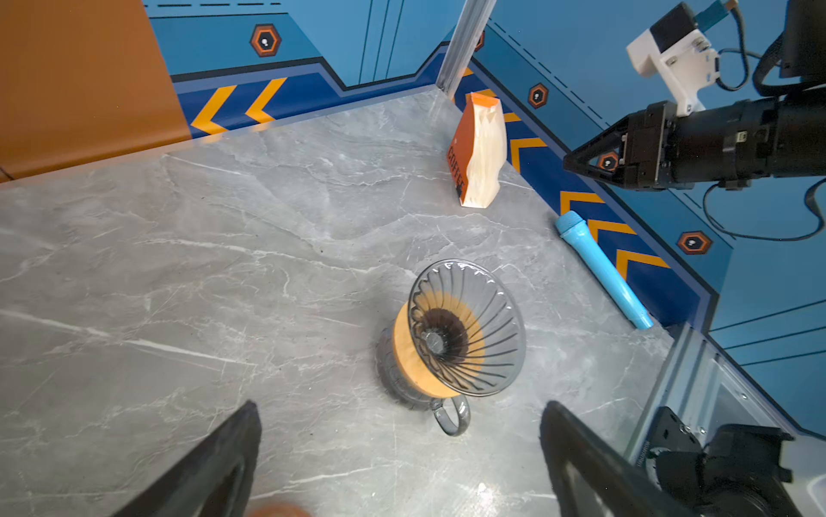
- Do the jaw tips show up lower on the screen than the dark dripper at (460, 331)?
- Yes
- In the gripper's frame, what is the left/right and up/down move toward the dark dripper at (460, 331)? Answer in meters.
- Right by 0.062 metres / down by 0.114 metres
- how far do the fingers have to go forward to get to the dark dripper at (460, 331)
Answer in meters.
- ~0.171 metres
